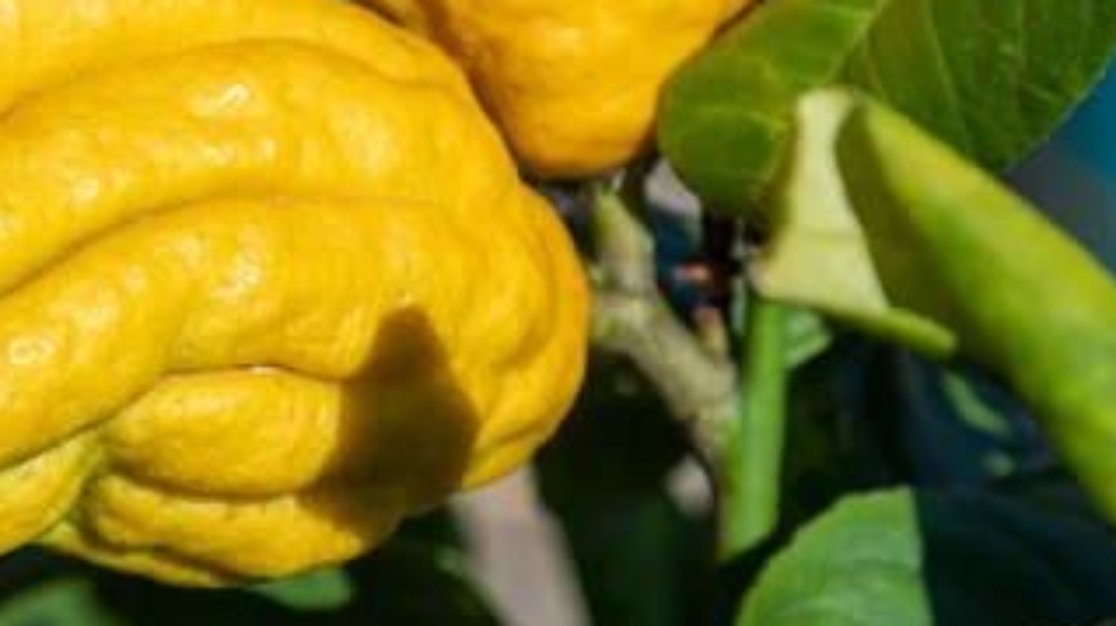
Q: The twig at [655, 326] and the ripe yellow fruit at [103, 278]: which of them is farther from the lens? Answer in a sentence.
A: The farther one is the twig.
